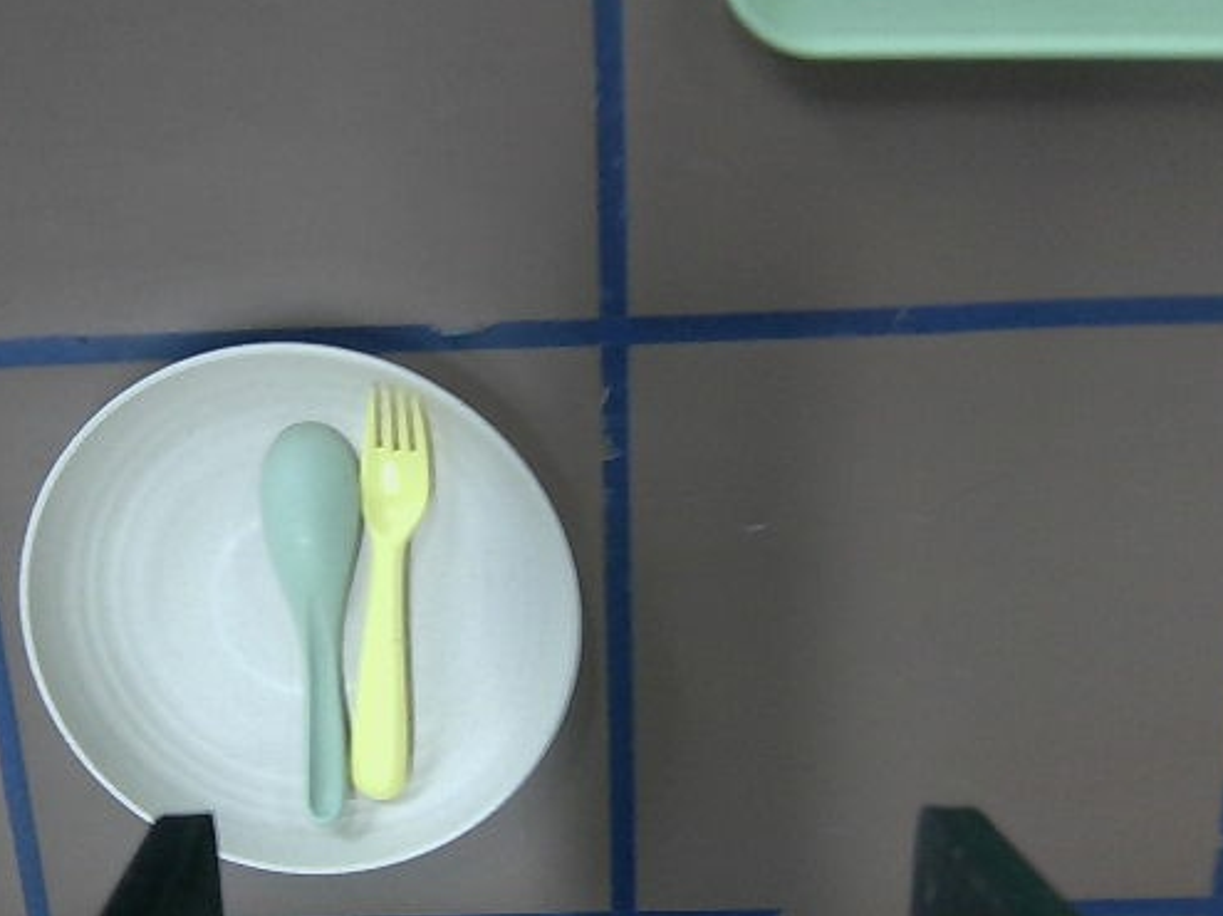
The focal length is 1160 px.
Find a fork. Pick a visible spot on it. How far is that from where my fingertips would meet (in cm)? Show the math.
Where the fingertips would meet: at (564, 839), depth ≈ 15.9 cm
Fork: at (397, 461), depth ≈ 41.2 cm
Forward = object depth − fingertip depth = 41.2 − 15.9 = 25.3 cm
Right of the fingertips ≈ -4.1 cm
Down from the fingertips ≈ -7.3 cm
Straight-line distance = √(forward² + right² + down²) = √(25.3² + (-4.1)² + (-7.3)²) = 26.6 cm
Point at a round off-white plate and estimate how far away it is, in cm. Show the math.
Position in the image: (154, 617)
Opposite edges: (49, 480), (556, 734)
Apparent span = √((556 − 49)² + (734 − 480)²) = 567 px
Actual span ≈ 20.2 cm
Distance = focal length × actual span ÷ apparent span = 1160 × 20.2 ÷ 567 = 41.3 cm
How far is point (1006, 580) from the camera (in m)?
0.429
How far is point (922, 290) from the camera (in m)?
0.401
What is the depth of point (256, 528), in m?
0.430
